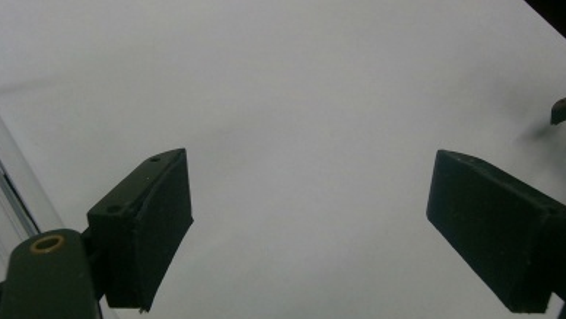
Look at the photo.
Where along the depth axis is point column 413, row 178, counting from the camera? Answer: 10.0 in
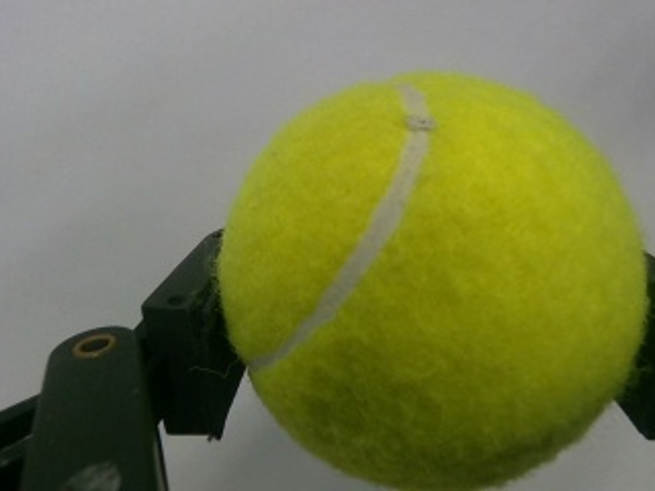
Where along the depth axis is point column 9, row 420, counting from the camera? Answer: 2.5 in
